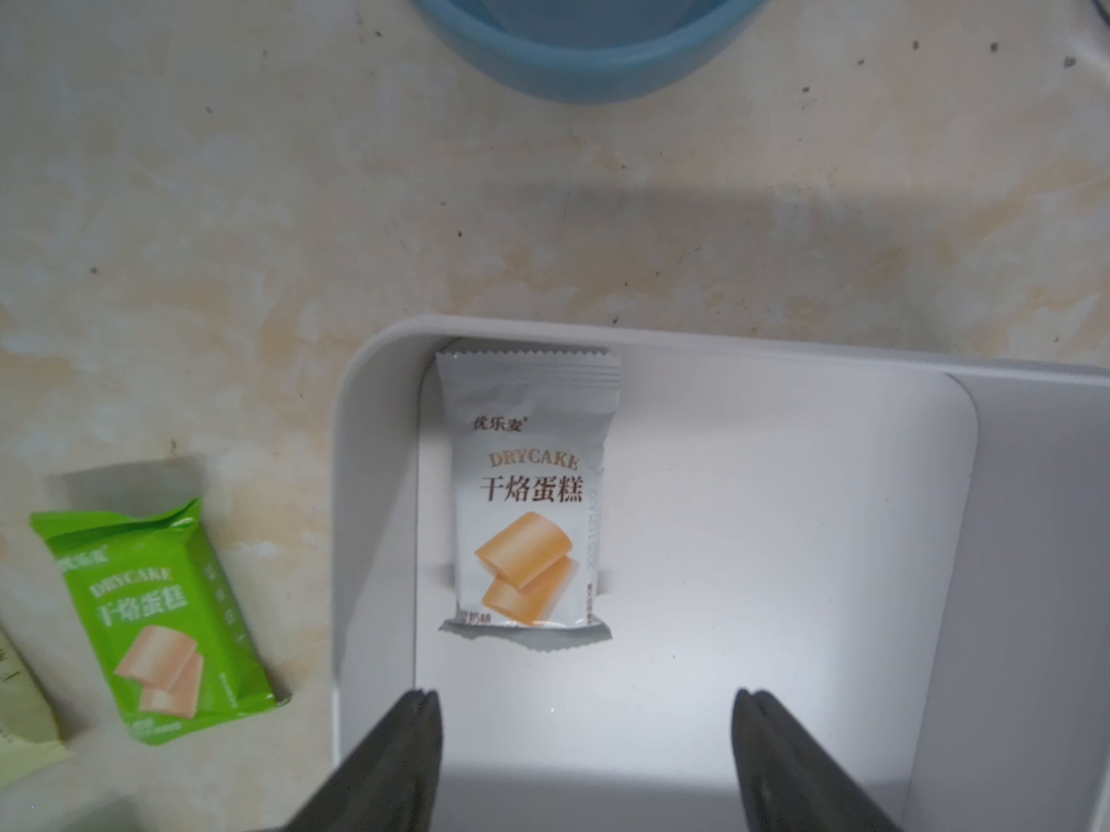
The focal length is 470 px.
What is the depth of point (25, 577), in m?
0.160
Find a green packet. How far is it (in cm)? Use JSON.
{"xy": [143, 576], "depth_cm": 14.7}
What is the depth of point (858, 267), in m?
0.140
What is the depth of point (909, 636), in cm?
15.8
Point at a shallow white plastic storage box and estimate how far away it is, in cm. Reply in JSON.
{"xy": [888, 530], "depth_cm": 15.2}
